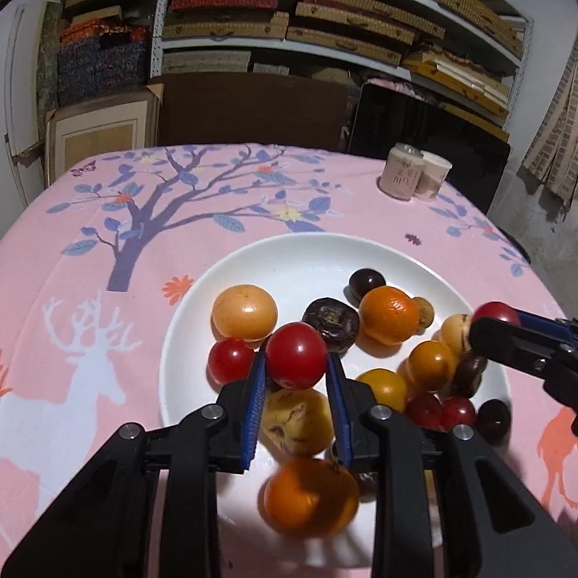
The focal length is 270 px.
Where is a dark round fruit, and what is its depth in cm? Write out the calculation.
Position in the image: (364, 280)
Opposite edges: (350, 290), (379, 272)
Size in pixels = sqrt((379 - 350)^2 + (290 - 272)^2) = 34 px
Real size ≈ 2.9 cm
Depth = focal length * real size / size in pixels = 270 * 2.9 / 34 = 23.0 cm
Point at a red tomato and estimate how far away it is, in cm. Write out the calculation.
Position in the image: (295, 352)
Opposite edges: (296, 322), (296, 389)
Size in pixels = 389 - 322 = 67 px
Real size ≈ 3.0 cm
Depth = focal length * real size / size in pixels = 270 * 3.0 / 67 = 12.1 cm
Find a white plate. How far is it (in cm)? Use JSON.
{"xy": [305, 268], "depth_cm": 24.0}
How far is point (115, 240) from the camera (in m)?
0.248
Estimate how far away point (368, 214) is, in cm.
37.3
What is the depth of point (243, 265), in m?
0.211
